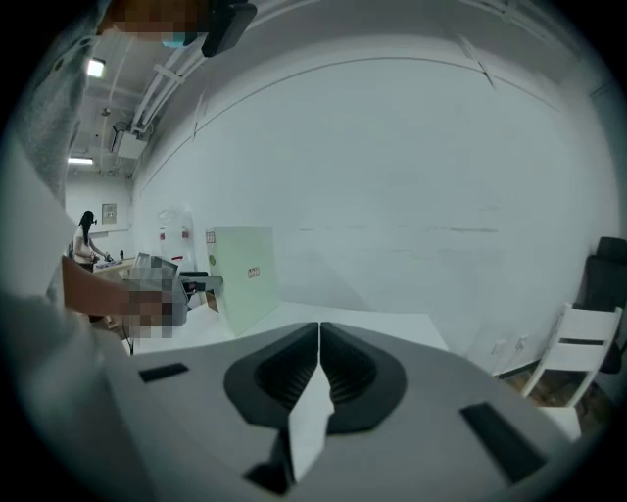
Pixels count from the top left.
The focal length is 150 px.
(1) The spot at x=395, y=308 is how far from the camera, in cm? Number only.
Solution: 63.7
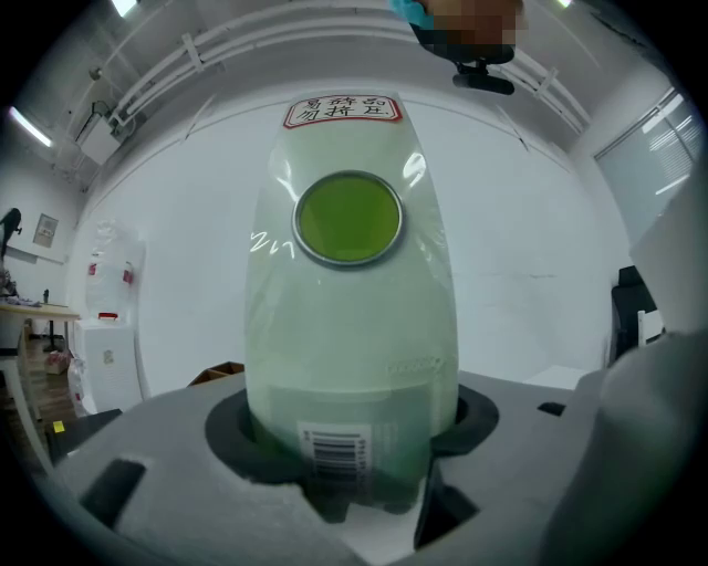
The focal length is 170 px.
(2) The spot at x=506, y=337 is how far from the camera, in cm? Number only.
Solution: 47.9
